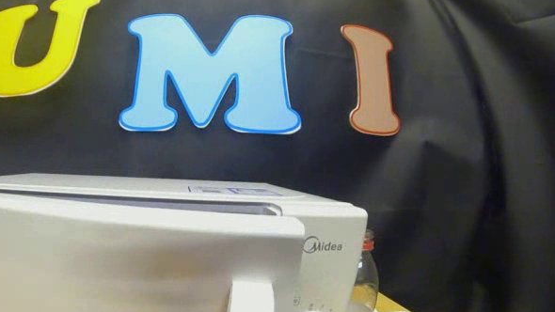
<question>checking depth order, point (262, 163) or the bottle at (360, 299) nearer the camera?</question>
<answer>Going with the bottle at (360, 299).</answer>
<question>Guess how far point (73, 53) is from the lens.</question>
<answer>49.7 cm from the camera.</answer>
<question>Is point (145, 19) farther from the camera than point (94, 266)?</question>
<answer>yes</answer>
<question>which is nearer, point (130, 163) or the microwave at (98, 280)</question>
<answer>That would be the microwave at (98, 280).</answer>
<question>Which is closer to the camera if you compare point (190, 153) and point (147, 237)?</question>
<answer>Point (147, 237) is closer.</answer>
